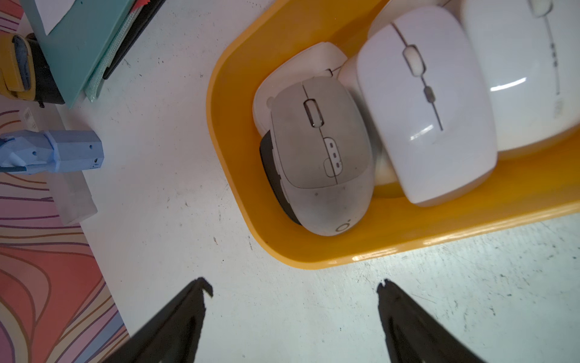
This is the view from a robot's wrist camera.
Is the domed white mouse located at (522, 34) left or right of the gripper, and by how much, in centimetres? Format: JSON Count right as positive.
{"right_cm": 11.3}
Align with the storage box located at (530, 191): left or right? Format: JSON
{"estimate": "right"}
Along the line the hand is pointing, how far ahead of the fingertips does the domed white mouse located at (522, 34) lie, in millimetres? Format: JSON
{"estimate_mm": 55}
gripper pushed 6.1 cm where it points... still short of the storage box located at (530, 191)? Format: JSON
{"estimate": false}
